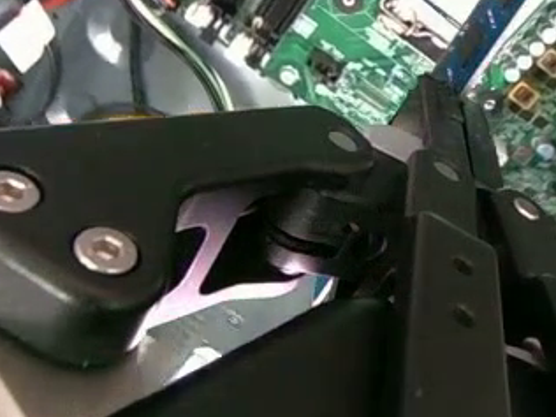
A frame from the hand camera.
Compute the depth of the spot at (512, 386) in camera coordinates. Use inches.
3.5
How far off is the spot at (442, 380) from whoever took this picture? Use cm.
7.2
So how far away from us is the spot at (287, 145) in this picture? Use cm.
11.0
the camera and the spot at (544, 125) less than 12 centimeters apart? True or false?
False
